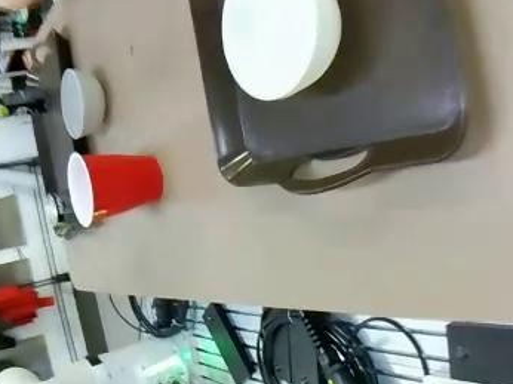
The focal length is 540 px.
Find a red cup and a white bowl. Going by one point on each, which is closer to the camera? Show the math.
Red cup: at (110, 186), depth ≈ 67.1 cm
White bowl: at (282, 20), depth ≈ 35.9 cm
Comparison: 35.9 < 67.1
Closer: white bowl
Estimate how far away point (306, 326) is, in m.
0.72
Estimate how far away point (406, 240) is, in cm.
38.7
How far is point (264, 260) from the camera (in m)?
0.55
